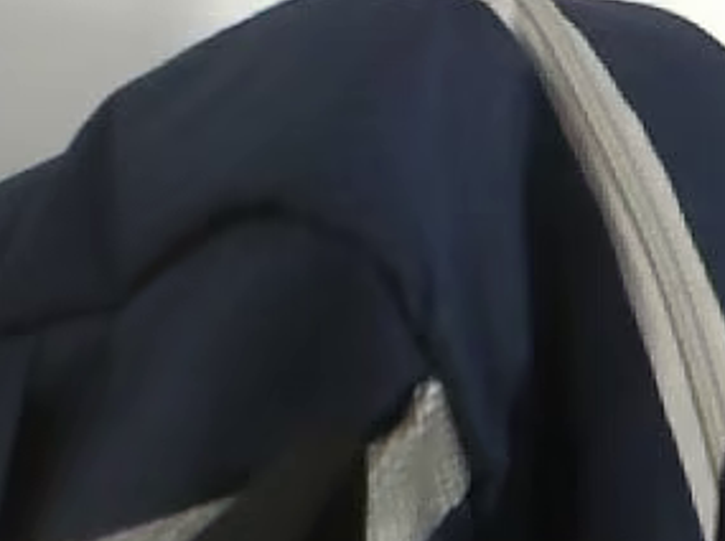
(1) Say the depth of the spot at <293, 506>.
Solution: It's roughly 99 mm from the lens.
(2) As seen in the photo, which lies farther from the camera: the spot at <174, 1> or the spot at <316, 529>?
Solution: The spot at <174, 1> lies farther out.
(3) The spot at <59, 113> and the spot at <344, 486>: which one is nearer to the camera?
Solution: The spot at <344, 486>, I think.
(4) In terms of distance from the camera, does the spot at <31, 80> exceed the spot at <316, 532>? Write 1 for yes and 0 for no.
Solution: 1
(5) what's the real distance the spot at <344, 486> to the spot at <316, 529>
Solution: Roughly 9 mm in a straight line.
